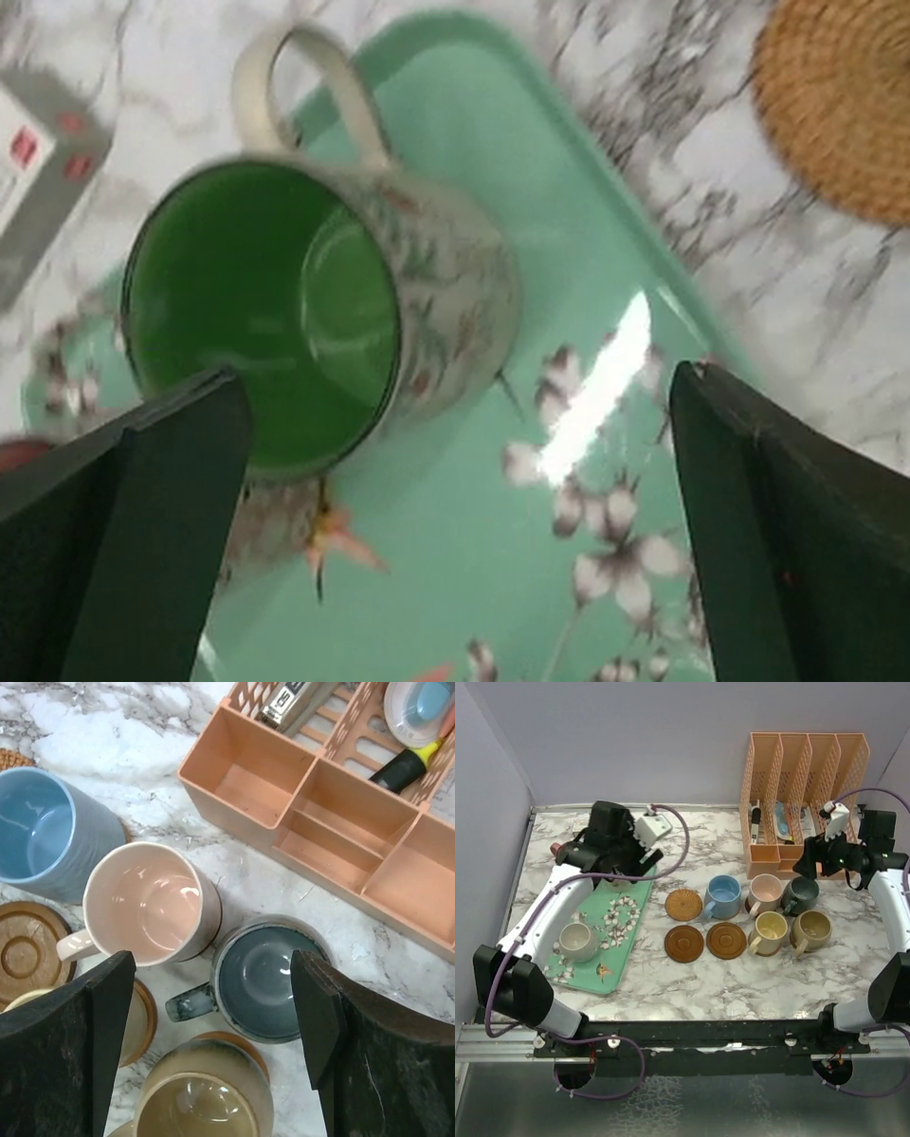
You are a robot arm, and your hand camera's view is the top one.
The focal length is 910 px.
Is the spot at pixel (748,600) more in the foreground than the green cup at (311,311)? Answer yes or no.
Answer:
Yes
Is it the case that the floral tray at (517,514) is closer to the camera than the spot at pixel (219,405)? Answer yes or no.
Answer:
No
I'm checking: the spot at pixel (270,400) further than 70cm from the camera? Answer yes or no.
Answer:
No
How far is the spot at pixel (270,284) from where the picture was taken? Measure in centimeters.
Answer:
It's roughly 36.0cm from the lens.
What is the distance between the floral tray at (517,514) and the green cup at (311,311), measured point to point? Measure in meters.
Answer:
The distance is about 0.120m.
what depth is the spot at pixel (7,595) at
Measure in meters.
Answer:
The depth is 0.080m.
